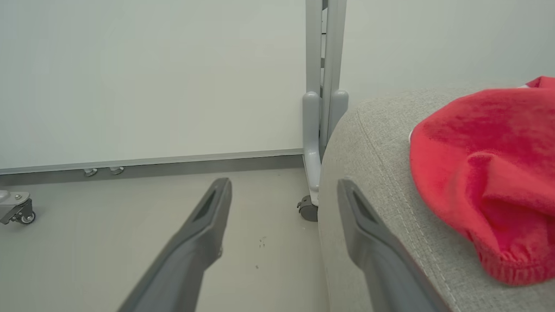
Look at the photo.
Prompt: Which object has the greater depth, the spot at pixel (204, 2) or the seat @ (378, 132)?
Response: The spot at pixel (204, 2), it's more distant.

Prompt: Checking: how far is the plain red garment from my camera right now?
Response: Its depth is about 15.4 cm.

Prompt: depth from camera for the spot at pixel (195, 134)
Response: Roughly 69.1 cm from the viewpoint.

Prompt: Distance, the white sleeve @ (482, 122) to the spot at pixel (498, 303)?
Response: The camera can't see the white sleeve from here.

Prompt: the depth at the spot at pixel (226, 148)?
Response: The camera is 71.7 cm from the spot at pixel (226, 148).

Prompt: How much distance lies between the castor @ (309, 210) and the spot at pixel (96, 279), point to point?
Response: Approximately 46.8 cm.

